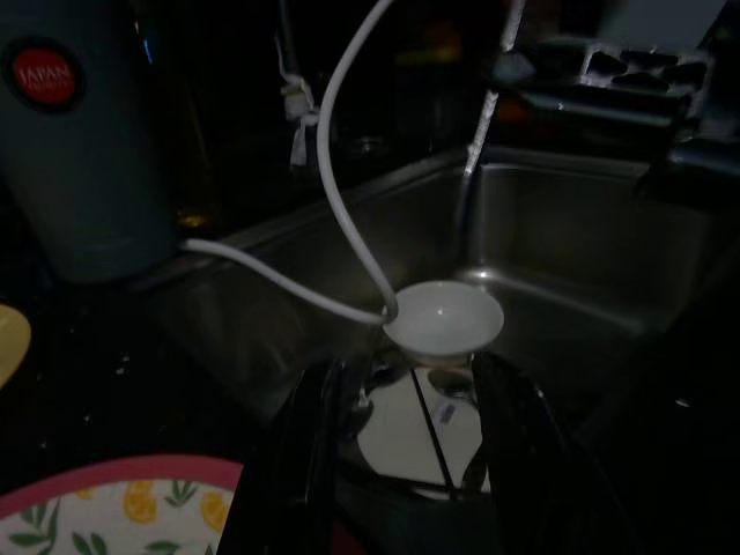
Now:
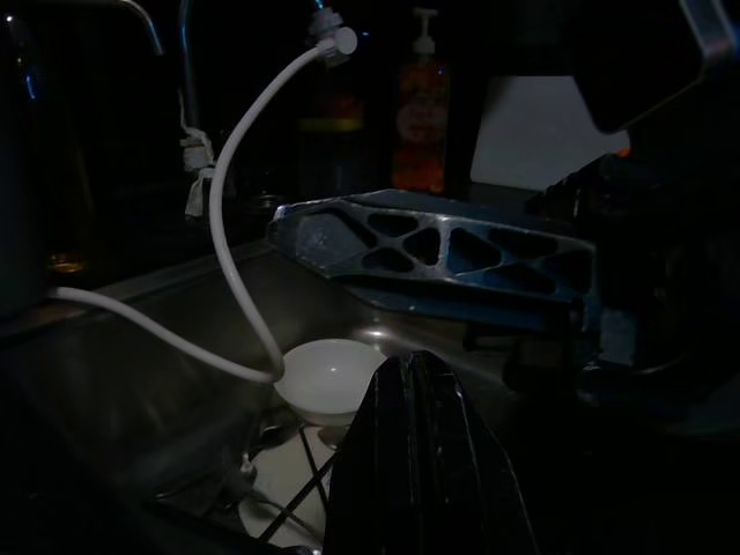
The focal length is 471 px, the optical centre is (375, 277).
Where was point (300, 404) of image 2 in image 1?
[409, 345]
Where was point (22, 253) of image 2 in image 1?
[155, 209]
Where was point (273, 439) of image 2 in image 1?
[385, 378]
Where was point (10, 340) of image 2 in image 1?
[154, 288]
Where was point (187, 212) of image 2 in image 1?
[292, 161]
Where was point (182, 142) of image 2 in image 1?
[282, 90]
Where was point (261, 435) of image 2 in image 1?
[374, 374]
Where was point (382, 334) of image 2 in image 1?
[487, 276]
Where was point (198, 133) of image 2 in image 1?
[297, 80]
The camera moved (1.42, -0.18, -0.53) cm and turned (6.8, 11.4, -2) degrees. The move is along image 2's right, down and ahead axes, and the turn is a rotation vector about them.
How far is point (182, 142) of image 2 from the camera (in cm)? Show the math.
In image 1: (282, 90)
Lens distortion: small
Corrected for the turn = (282, 90) rotated by (-6.8, -11.4, 2) degrees = (191, 138)
Shift in x = 191 - 182 = 9 px, too small to triangulate
Depth: about 49.9 cm
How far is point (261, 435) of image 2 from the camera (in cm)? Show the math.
In image 1: (374, 374)
Lens distortion: small
Corrected for the turn = (374, 374) rotated by (-6.8, -11.4, 2) degrees = (273, 435)
Shift in x = 273 - 261 = 12 px
Pixels from centre = 273 - 375 = -102 px
Depth = (focal length * move right - pixels from centre * move ahead) / shift = (471 * 1.42 - (-102) * (-0.53)) / 12 = (668.82 - 54.06) / 12 = 614.76 / 12 = 51.2 cm
